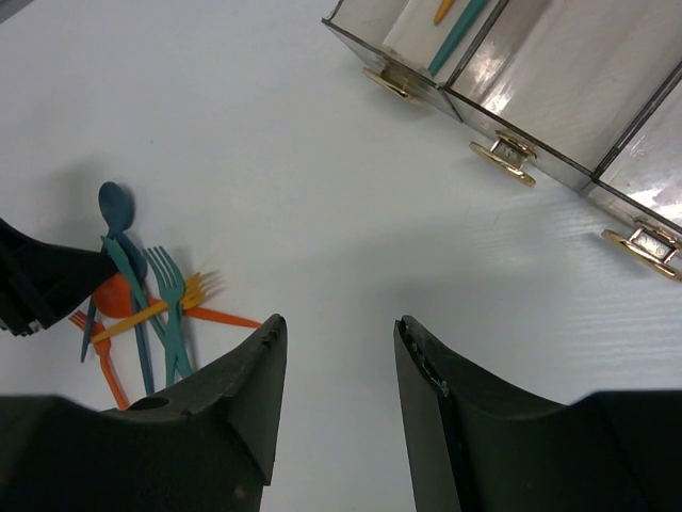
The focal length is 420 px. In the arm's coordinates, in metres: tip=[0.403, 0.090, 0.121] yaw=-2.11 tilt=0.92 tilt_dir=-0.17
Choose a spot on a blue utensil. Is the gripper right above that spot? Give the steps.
Blue utensil: pixel (168, 276)
Spot straight below the gripper: (431, 292)
Error right in the picture ≈ -0.212 m
Error up in the picture ≈ 0.008 m
Picture right, in the arm's axes = (cos(yaw), sin(yaw)) = (cos(-2.11), sin(-2.11)) = (-0.513, -0.858)
Picture up, in the arm's axes = (-sin(yaw), cos(yaw)) = (0.858, -0.513)
Move = error right · picture right + error up · picture up = -0.212 · (-0.513, -0.858) + 0.008 · (0.858, -0.513) = (0.116, 0.178) m
Goal = tip + move = (0.403, 0.090) + (0.116, 0.178) = (0.519, 0.268) m
Length of the move = √(0.116² + 0.178²) = 0.212 m
Lined up (within 0.02 m)? 0.212 ≥ 0.02, so no
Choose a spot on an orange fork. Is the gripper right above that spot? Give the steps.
Orange fork: pixel (119, 395)
Spot straight below the gripper: (431, 292)
Error right in the picture ≈ -0.295 m
Error up in the picture ≈ -0.105 m
Picture right, in the arm's axes = (cos(yaw), sin(yaw)) = (cos(-2.11), sin(-2.11)) = (-0.513, -0.858)
Picture up, in the arm's axes = (-sin(yaw), cos(yaw)) = (0.858, -0.513)
Move = error right · picture right + error up · picture up = -0.295 · (-0.513, -0.858) + (-0.105) · (0.858, -0.513) = (0.061, 0.307) m
Goal = tip + move = (0.403, 0.090) + (0.061, 0.307) = (0.464, 0.397) m
Length of the move = √(0.061² + 0.307²) = 0.313 m
Lined up (within 0.02 m)? 0.313 ≥ 0.02, so no
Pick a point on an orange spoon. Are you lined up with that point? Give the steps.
Orange spoon: pixel (112, 296)
Spot straight below the gripper: (431, 292)
Error right in the picture ≈ -0.285 m
Error up in the picture ≈ -0.010 m
Picture right, in the arm's axes = (cos(yaw), sin(yaw)) = (cos(-2.11), sin(-2.11)) = (-0.513, -0.858)
Picture up, in the arm's axes = (-sin(yaw), cos(yaw)) = (0.858, -0.513)
Move = error right · picture right + error up · picture up = -0.285 · (-0.513, -0.858) + (-0.010) · (0.858, -0.513) = (0.138, 0.250) m
Goal = tip + move = (0.403, 0.090) + (0.138, 0.250) = (0.541, 0.340) m
Length of the move = √(0.138² + 0.250²) = 0.286 m
Lined up (within 0.02 m)? 0.286 ≥ 0.02, so no
